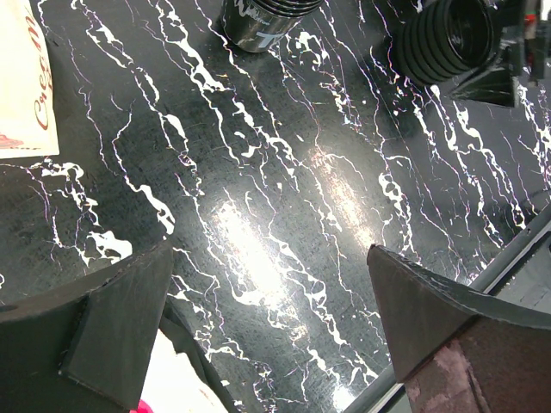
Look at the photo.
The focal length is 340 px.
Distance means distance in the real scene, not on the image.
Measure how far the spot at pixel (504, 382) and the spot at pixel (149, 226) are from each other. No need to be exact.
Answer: 12in
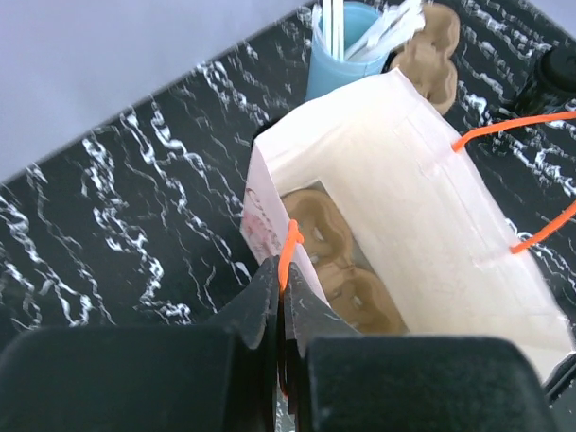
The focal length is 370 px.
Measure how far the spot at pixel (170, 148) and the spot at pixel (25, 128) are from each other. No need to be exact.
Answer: 8in
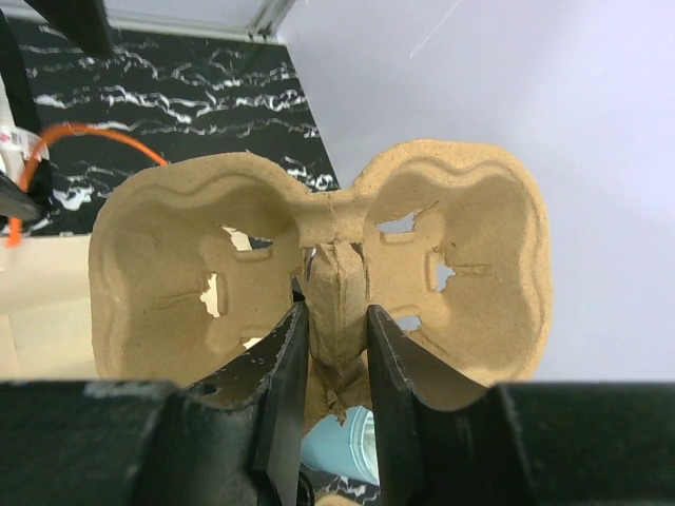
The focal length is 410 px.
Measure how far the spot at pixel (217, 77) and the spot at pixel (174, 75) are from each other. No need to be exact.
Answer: 3in
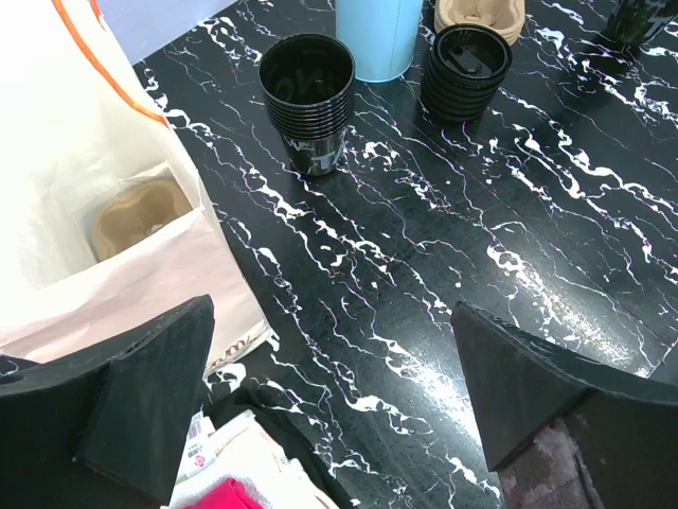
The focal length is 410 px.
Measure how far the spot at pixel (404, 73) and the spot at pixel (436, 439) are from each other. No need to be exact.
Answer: 18in
